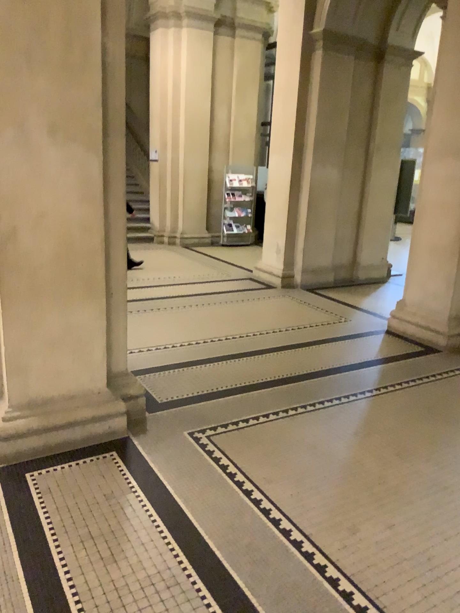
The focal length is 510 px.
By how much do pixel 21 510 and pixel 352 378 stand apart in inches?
102

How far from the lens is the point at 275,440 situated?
10.1 ft

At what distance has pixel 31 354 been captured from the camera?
8.91 feet

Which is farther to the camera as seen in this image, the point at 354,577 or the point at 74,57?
the point at 74,57

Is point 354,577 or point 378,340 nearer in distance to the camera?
point 354,577

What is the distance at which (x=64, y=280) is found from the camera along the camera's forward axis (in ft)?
8.89

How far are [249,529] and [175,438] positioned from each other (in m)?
0.87

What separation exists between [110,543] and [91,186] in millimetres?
1720

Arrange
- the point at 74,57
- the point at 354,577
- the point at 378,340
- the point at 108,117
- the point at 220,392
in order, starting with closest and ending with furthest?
the point at 354,577 → the point at 74,57 → the point at 108,117 → the point at 220,392 → the point at 378,340

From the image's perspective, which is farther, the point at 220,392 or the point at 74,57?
the point at 220,392

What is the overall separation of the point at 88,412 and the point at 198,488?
795 mm

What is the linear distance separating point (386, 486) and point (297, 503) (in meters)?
0.52

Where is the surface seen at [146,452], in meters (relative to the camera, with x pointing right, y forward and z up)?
(-0.47, 2.85, -0.86)

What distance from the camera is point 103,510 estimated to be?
2361 millimetres

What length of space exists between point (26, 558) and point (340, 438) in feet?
6.10

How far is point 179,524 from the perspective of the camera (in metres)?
2.29

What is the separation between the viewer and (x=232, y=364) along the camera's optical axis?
4215 mm

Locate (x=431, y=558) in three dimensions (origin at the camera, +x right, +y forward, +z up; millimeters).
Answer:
(868, 2182, -1110)

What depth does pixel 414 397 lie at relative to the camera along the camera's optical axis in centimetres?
375

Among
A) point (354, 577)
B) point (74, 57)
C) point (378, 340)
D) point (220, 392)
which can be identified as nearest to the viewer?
point (354, 577)

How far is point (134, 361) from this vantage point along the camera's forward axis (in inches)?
163

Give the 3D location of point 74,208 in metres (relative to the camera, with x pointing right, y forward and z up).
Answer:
(-0.81, 2.64, 0.48)

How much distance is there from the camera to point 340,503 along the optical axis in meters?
2.50
